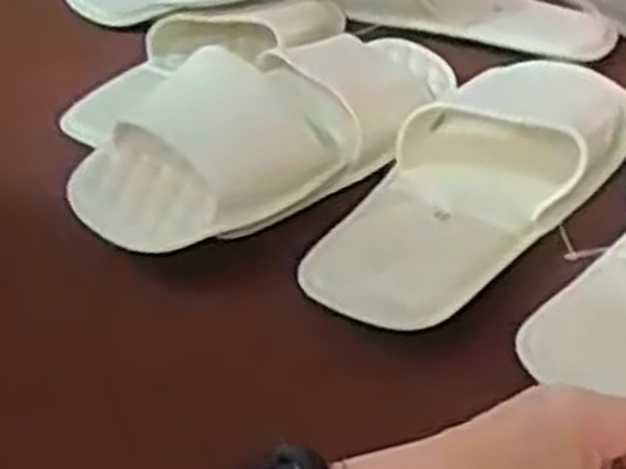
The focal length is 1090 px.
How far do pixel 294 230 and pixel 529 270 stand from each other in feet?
0.445

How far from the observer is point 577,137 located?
0.610 m

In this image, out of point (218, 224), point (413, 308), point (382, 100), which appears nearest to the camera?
point (413, 308)

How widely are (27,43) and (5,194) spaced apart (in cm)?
20.2

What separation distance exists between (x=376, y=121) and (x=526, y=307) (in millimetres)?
169

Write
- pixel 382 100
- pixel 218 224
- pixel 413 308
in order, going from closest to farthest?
pixel 413 308 < pixel 218 224 < pixel 382 100

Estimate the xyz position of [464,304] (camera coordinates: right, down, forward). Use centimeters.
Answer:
(7.8, 3.6, 56.2)

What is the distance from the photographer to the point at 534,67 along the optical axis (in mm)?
737

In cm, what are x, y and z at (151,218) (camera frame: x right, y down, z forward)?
(-9.2, -0.9, 62.2)

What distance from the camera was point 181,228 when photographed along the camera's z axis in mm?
596

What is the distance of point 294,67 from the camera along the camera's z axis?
70.3 centimetres

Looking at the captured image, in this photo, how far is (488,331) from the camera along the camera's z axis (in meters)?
0.558

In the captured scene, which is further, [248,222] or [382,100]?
[382,100]

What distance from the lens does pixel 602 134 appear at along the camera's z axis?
0.656 m

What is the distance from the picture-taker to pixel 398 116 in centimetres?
68.0

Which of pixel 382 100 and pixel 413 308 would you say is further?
pixel 382 100

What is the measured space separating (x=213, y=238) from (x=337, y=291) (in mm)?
85

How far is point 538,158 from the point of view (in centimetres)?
65.0

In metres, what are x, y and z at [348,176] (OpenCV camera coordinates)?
(0.021, -0.035, 0.658)

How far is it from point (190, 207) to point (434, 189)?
149mm

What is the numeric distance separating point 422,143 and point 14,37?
0.340 m

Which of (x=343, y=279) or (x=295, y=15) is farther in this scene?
(x=295, y=15)

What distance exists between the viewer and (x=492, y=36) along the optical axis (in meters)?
0.811
